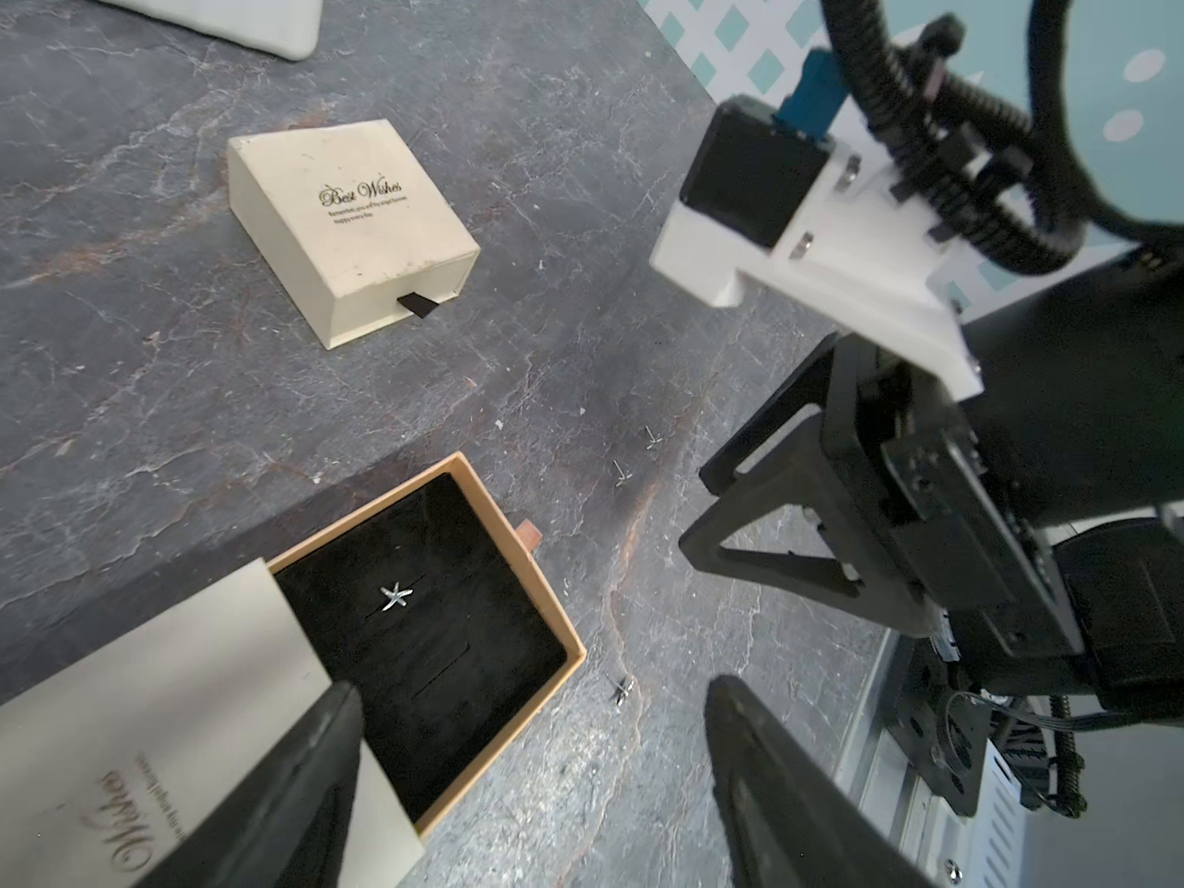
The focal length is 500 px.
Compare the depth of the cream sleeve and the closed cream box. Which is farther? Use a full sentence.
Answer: For the cream sleeve versus the closed cream box, the deeper object is the closed cream box.
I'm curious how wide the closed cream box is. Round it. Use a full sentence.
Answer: The real width of the closed cream box is roughly 8 centimetres.
